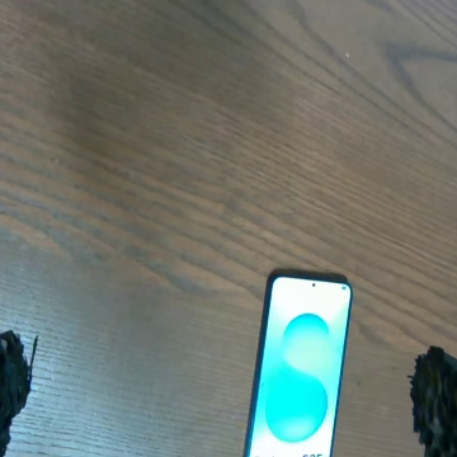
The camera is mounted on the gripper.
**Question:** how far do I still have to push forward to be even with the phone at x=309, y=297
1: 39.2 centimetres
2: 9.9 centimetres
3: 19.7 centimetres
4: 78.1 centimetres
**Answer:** 3

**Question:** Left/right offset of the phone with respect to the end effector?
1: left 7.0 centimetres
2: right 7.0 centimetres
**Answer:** 2

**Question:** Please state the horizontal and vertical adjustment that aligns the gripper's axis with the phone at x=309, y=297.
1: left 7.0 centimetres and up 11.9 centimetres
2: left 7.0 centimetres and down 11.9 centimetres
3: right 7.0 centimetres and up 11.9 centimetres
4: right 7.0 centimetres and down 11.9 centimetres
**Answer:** 4

